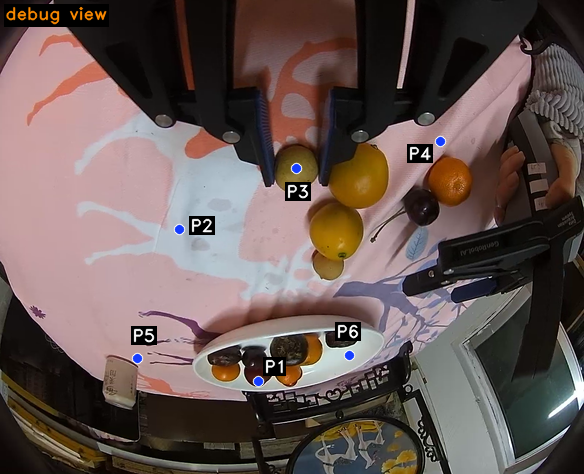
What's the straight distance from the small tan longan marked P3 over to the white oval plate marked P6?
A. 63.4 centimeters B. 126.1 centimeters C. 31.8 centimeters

C

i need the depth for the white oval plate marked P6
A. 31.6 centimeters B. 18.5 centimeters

A

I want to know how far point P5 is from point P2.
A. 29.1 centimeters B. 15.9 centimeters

A

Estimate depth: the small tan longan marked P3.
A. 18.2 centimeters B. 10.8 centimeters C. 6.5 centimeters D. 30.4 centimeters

B

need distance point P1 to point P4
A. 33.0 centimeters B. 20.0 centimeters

A

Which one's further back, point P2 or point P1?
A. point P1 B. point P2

A

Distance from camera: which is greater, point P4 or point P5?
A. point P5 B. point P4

A

